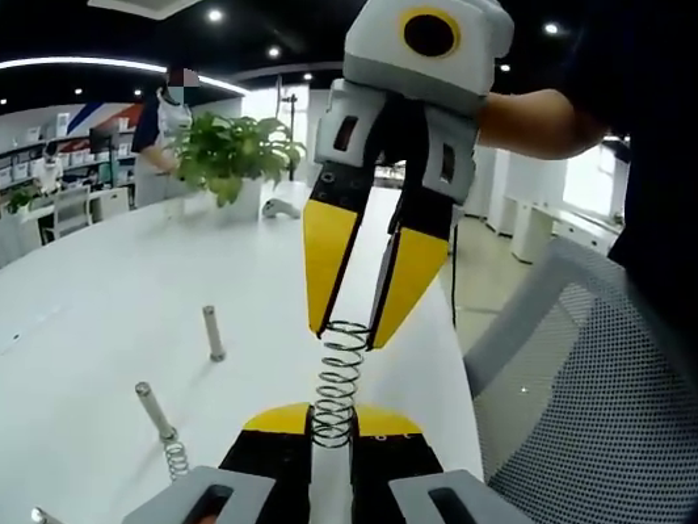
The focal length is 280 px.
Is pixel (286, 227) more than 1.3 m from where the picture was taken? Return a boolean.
false
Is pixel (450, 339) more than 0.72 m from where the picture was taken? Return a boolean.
false
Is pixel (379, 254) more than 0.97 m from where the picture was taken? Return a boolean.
false
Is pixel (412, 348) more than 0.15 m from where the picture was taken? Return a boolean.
true
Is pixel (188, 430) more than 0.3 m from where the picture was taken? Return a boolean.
false
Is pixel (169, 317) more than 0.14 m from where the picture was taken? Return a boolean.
true
